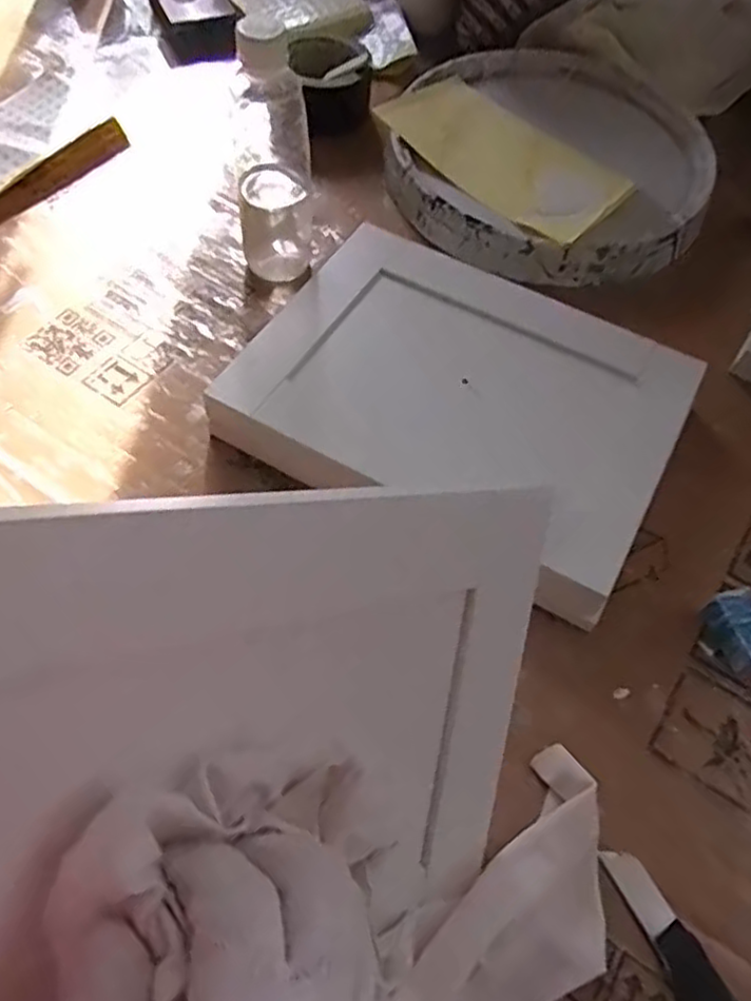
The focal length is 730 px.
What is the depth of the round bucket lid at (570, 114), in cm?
68.1
